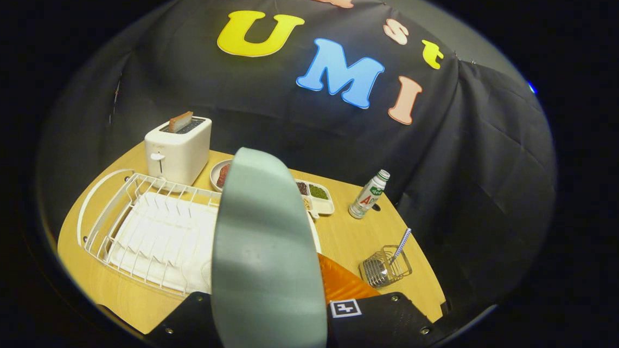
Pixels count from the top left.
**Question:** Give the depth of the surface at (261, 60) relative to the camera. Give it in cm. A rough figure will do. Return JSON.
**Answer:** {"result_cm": 54}

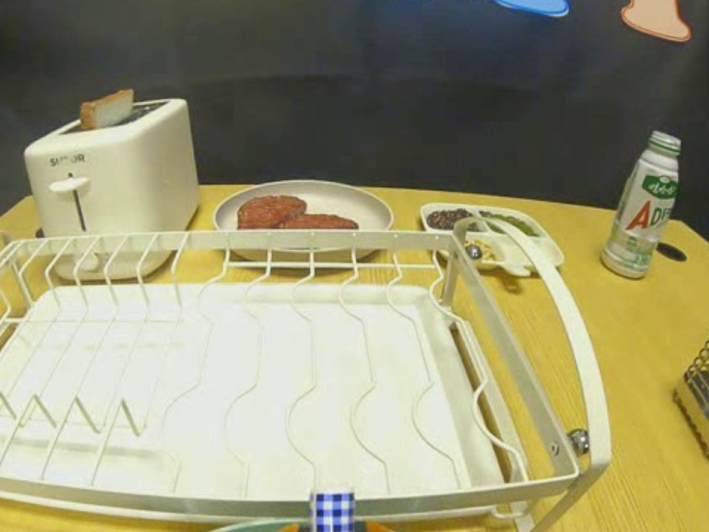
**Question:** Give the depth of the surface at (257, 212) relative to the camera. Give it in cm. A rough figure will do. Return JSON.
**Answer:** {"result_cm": 55}

